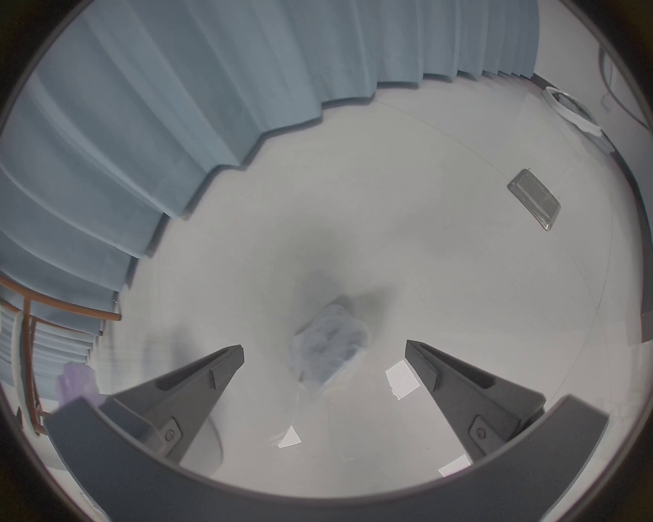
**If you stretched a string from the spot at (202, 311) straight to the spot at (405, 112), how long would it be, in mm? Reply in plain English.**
The distance from the spot at (202, 311) to the spot at (405, 112) is 617 millimeters.

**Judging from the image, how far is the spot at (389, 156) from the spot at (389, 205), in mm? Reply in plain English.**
The Euclidean distance from the spot at (389, 156) to the spot at (389, 205) measures 115 millimeters.

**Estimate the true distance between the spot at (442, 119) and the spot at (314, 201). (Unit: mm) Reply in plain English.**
The direct distance between the spot at (442, 119) and the spot at (314, 201) works out to 370 millimeters.

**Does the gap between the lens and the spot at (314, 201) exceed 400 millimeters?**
No

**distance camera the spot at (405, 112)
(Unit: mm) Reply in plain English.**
The distance between the lens and the spot at (405, 112) is 316 millimeters.

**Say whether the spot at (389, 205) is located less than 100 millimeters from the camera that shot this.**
No

